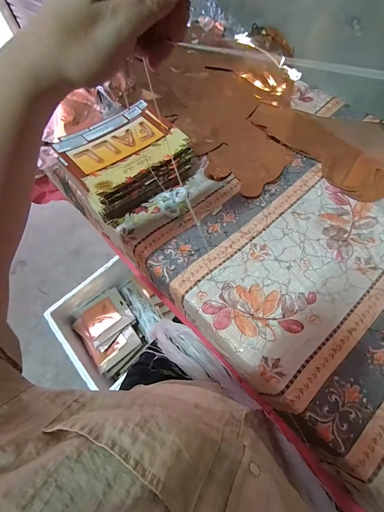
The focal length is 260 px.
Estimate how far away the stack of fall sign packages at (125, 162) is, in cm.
52.2
